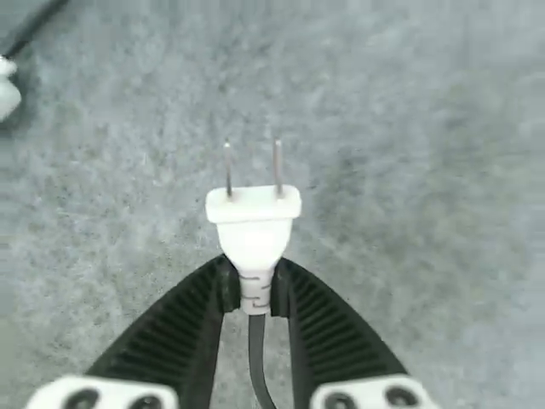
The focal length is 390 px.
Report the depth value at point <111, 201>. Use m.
about 0.183 m
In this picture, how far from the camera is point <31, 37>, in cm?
about 15.3 cm
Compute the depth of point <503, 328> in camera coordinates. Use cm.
about 26.0 cm
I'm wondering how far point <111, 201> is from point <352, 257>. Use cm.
about 13.0 cm
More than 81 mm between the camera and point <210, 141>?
yes
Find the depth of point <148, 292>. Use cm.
about 20.4 cm
